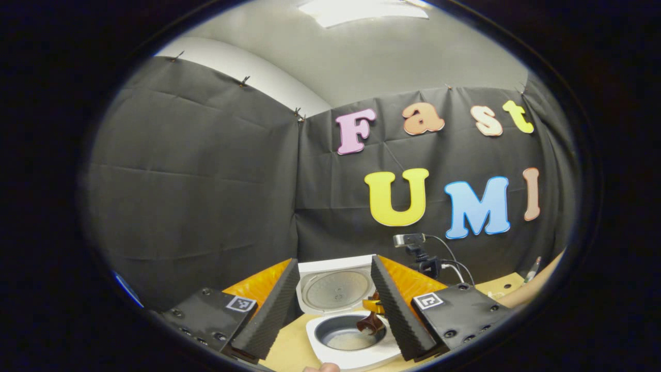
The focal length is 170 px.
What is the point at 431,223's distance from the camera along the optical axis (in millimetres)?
687

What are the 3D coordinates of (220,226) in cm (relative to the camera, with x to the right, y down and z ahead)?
(-55.1, 21.4, 66.9)

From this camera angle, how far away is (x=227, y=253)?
657 millimetres

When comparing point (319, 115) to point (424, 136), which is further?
point (319, 115)

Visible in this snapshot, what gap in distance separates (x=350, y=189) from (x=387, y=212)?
266mm

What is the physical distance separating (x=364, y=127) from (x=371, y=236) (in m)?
0.770

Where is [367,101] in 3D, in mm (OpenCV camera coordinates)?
(265, -724, 1039)

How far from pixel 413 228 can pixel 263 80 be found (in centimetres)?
248.2

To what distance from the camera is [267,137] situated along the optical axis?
102.9cm

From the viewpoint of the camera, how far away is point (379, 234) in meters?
0.815

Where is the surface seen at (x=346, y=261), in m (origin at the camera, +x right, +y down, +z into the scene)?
(0.041, 0.230, 0.414)

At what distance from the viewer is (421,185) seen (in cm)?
74.3

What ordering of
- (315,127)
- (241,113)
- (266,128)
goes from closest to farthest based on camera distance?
(241,113) → (266,128) → (315,127)

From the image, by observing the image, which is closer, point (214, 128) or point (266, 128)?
point (214, 128)

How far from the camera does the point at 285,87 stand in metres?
2.006

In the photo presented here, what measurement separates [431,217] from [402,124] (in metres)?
0.629

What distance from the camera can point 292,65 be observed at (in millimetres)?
2014

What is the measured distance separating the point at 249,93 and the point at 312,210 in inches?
41.79

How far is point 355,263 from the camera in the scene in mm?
403

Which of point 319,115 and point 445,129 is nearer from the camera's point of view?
point 445,129

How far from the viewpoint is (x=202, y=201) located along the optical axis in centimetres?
60.8

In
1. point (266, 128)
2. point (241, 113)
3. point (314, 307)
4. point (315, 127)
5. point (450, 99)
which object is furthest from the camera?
point (315, 127)

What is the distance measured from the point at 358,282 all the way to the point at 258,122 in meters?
1.161
